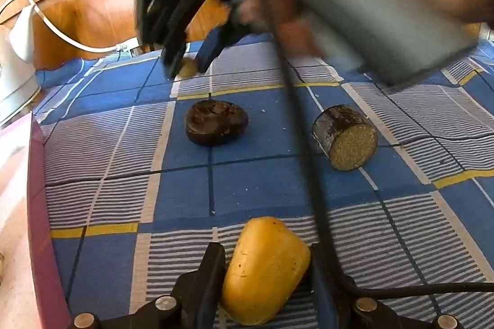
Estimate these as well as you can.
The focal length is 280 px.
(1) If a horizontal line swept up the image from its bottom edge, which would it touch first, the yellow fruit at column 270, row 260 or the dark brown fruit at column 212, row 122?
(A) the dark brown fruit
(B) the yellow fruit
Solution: (B) the yellow fruit
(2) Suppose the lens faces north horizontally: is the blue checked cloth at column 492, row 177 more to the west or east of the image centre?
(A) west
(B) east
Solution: (B) east
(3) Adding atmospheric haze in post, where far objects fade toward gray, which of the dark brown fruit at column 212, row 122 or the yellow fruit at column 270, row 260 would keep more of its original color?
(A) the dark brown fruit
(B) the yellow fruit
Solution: (B) the yellow fruit
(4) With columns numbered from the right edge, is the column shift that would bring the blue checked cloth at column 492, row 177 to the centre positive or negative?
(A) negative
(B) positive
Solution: (B) positive
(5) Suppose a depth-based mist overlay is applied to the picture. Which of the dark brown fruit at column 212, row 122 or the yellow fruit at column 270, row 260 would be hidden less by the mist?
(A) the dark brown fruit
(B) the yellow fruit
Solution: (B) the yellow fruit
